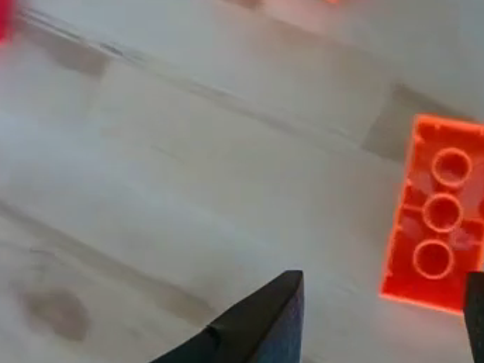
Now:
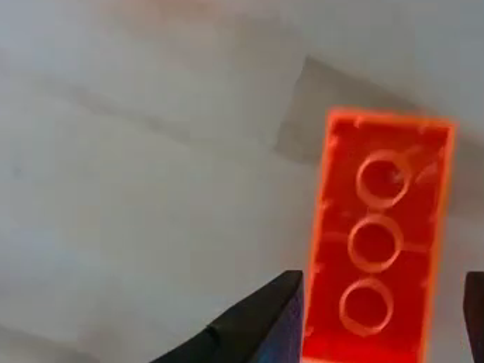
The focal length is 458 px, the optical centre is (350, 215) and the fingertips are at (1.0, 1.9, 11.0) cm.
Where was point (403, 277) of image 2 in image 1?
[463, 239]
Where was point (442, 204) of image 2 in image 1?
out of view
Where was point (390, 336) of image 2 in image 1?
[450, 281]
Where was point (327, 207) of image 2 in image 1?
[409, 184]
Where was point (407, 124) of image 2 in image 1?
[472, 129]
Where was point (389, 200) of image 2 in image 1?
[455, 183]
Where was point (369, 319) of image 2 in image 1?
[435, 267]
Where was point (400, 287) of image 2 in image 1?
[460, 246]
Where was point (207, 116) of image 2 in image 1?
[312, 118]
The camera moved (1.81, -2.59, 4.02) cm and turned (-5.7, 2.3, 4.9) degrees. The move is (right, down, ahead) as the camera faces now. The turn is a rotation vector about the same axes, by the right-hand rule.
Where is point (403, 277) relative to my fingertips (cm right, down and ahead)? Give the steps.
Same point in image 1: (463, 239)
Lens distortion: small
With the camera's turn undone = (463, 239) rotated by (5.7, -2.3, -4.9) degrees = (443, 185)
Parallax in y = 185 - 277 = -92 px
Pixels from centre = 185 - 215 = -30 px
Depth = (focal length * move down - pixels from centre * move ahead) / parallax = (458 * (-2.59) - (-30) * 4.02) / (-92) = (-1186.22 - (-120.6)) / (-92) = -1065.62 / (-92) = 11.6 cm
Right of the camera = (x - centre x) * depth / focal length = (403 - 350) * 11.6 / 458 = 1.3 cm
Down from the camera = (y - centre y) * depth / focal length = (277 - 215) * 11.6 / 458 = 1.6 cm
Offset = (right, down, depth) - fingertips = (1.3, 1.6, 11.6) - (1.0, 1.9, 11.0) = (0.3, -0.3, 0.6) cm
Would the fingertips close on that exact spot? maybe
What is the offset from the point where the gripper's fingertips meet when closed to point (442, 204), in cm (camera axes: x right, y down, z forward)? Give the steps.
Same point in image 1: out of view, so can't triangulate
Estimated depth ≈ 11.3 cm
Right of the camera = (x - centre x) * depth / focal length = (442 - 350) * 11.3 / 458 = 2.3 cm
Down from the camera = (y - centre y) * depth / focal length = (204 - 215) * 11.3 / 458 = -0.3 cm
Offset = (right, down, depth) - fingertips = (2.3, -0.3, 11.3) - (1.0, 1.9, 11.0) = (1.3, -2.2, 0.3) cm
Would the fingertips close on that exact spot? no
